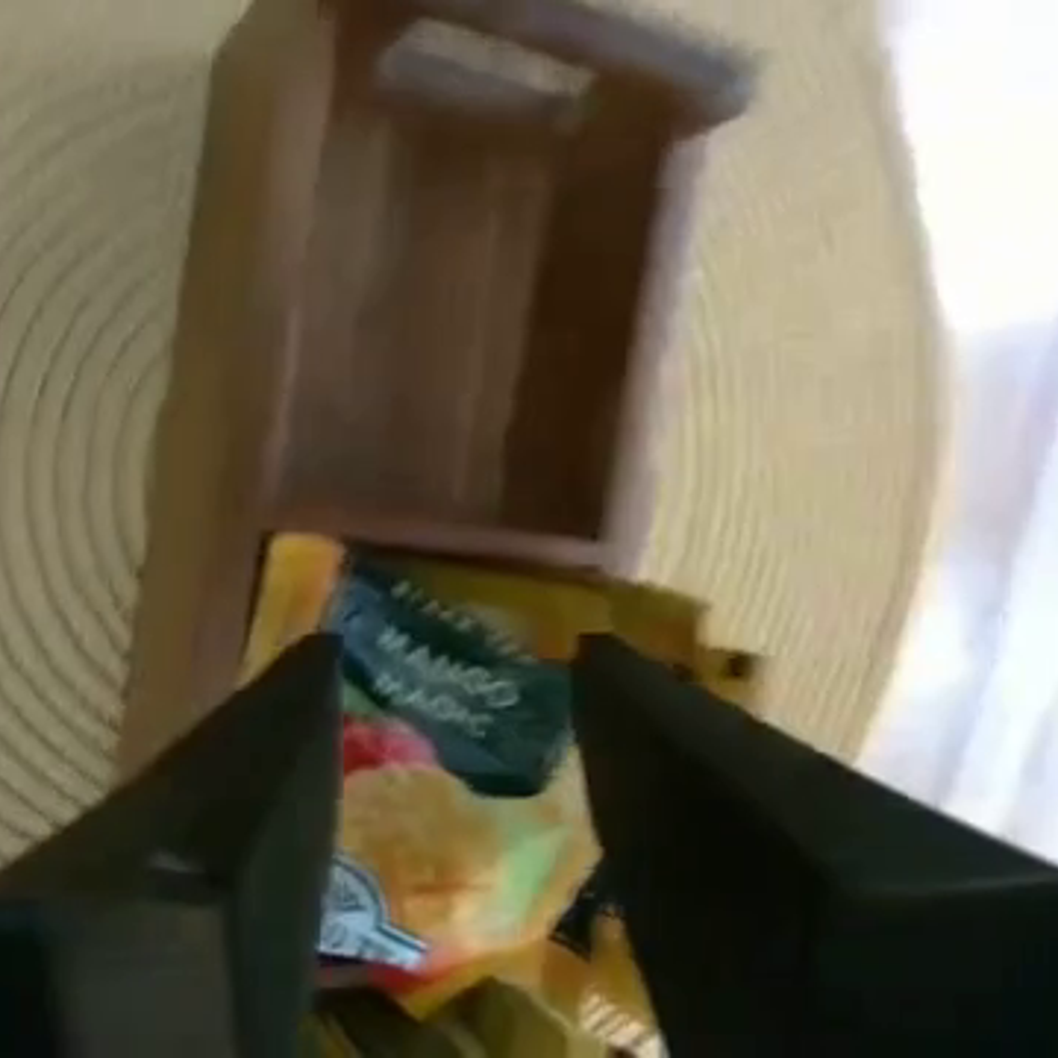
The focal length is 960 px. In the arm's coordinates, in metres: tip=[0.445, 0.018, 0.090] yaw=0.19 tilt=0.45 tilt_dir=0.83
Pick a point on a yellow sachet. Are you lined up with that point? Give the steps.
Yellow sachet: at (421, 771)
Where the gripper would land: (355, 622)
Offset right in the picture ≈ 0.008 m
Offset up in the picture ≈ -0.022 m
Picture right, in the arm's axes = (cos(yaw), sin(yaw)) = (cos(0.19), sin(0.19)) = (0.982, 0.189)
Picture up, in the arm's axes = (-sin(yaw), cos(yaw)) = (-0.189, 0.982)
Move = offset right × picture right + offset up × picture up = 0.008 × (0.982, 0.189) + (-0.022) × (-0.189, 0.982) = (0.012, -0.020) m
Target = tip + move = (0.445, 0.018) + (0.012, -0.020) = (0.457, -0.002) m
Length of the move = √(0.012² + (-0.020)²) = 0.023 m
Lined up (within 0.02 m)? 0.023 ≥ 0.02, so no
